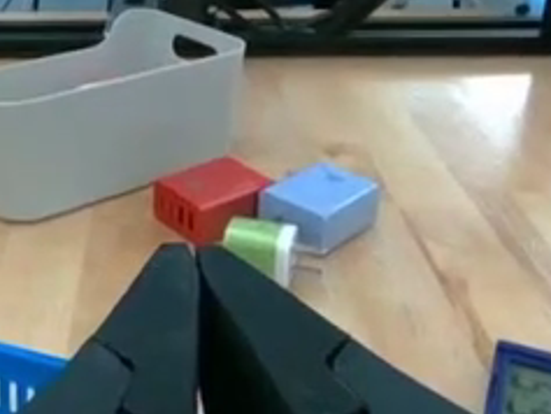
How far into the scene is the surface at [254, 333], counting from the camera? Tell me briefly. Approximately 3.1 inches.
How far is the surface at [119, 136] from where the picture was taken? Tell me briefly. 19.6 inches.
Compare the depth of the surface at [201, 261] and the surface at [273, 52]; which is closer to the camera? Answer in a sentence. The surface at [201, 261] is closer to the camera.
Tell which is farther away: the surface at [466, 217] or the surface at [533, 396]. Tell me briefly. The surface at [466, 217].
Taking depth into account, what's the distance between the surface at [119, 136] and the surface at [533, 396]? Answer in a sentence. The distance is about 11.1 inches.
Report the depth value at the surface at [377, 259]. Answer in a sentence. It's about 18.7 inches away.
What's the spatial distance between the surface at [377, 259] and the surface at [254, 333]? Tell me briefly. Roughly 15.8 inches.
